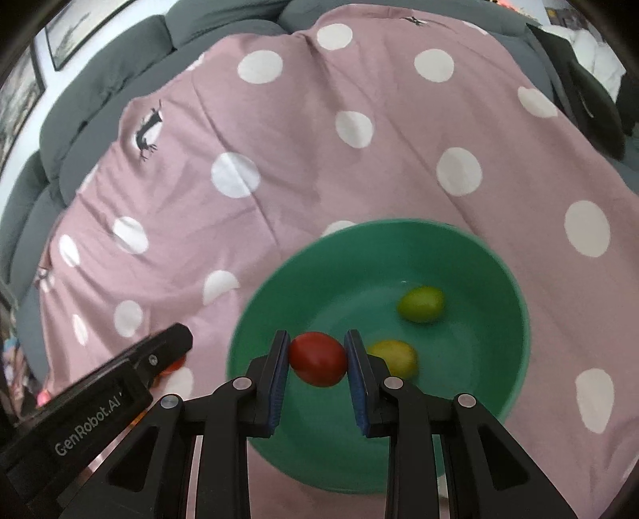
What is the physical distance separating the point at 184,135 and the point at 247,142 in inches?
3.77

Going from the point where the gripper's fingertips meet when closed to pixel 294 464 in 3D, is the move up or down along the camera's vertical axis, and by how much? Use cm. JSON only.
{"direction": "down", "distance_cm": 7.5}

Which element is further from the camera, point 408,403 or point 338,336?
point 338,336

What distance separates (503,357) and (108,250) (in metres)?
0.519

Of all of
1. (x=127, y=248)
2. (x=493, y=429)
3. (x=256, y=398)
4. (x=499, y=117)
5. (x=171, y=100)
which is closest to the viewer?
(x=493, y=429)

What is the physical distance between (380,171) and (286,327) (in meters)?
0.261

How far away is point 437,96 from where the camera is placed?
0.843 feet

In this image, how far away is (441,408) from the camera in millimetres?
66

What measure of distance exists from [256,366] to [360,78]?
413mm

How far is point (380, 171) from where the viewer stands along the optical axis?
33.5cm

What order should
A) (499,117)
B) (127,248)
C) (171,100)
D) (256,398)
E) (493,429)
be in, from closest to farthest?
(493,429)
(256,398)
(499,117)
(171,100)
(127,248)

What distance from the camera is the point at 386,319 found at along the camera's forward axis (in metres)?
0.224

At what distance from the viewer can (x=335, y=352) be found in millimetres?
104

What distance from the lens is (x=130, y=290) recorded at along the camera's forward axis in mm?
347

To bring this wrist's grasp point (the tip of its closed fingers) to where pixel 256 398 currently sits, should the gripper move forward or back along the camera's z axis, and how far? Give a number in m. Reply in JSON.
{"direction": "back", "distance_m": 0.056}

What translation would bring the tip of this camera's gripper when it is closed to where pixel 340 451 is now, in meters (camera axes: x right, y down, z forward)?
(0.015, 0.093, 0.016)

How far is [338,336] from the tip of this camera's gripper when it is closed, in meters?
0.107

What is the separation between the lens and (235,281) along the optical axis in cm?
37.1

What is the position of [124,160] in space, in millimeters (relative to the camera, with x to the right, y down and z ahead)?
(-306, -177, 268)

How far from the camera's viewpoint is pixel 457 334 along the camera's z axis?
0.585 feet

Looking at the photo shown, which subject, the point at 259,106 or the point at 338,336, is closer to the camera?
the point at 338,336

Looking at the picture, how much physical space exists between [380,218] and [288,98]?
0.221m

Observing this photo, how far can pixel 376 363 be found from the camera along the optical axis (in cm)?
9.4

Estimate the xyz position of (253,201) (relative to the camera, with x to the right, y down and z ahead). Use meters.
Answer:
(-0.093, -0.102, 0.333)

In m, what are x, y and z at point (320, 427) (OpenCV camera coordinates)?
(0.002, 0.121, 0.167)

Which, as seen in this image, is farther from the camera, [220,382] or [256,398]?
[220,382]

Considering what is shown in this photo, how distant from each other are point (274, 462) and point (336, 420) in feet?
0.265
